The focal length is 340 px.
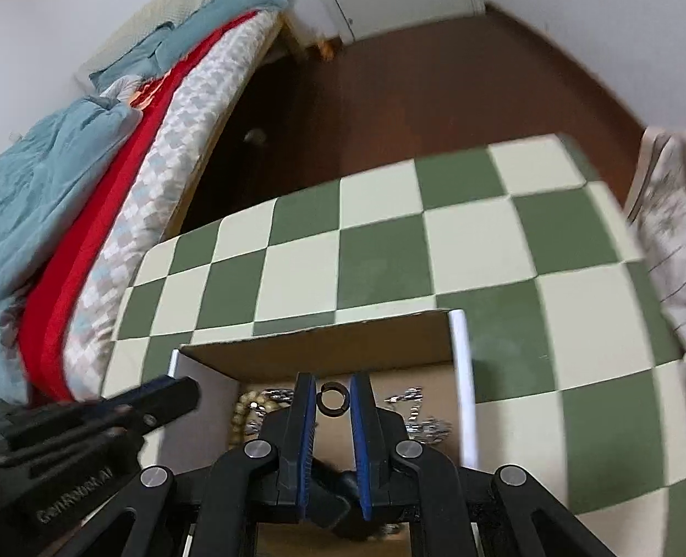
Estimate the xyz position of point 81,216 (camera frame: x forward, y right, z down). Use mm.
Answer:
(535, -532, -135)

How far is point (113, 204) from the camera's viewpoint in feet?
1.68

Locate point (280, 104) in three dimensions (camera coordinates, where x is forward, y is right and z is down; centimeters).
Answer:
(153.3, -30.6, -88.4)

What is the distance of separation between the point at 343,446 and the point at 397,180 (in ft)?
0.76

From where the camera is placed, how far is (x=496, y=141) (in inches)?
34.98

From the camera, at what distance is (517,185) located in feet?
0.83

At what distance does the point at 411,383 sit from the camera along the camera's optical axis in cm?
20.6

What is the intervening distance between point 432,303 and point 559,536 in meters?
0.19

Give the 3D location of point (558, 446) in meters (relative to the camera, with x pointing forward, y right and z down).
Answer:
(0.151, 0.127, 0.095)

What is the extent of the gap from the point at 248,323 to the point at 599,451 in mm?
284

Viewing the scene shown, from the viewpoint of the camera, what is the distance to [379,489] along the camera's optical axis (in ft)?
0.22

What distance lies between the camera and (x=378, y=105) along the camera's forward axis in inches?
47.20

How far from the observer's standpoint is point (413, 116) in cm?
108.3

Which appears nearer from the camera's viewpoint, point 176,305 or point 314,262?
point 314,262

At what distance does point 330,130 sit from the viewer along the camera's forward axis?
1.22m

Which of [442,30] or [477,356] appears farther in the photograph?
[442,30]

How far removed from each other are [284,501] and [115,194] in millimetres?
658

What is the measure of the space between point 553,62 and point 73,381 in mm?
1795

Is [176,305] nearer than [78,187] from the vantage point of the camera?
Yes

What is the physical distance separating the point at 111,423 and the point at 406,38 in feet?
6.68

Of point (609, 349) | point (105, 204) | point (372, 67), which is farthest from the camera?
point (372, 67)

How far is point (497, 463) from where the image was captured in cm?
16.1

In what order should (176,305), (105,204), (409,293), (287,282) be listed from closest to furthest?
(409,293) < (287,282) < (176,305) < (105,204)
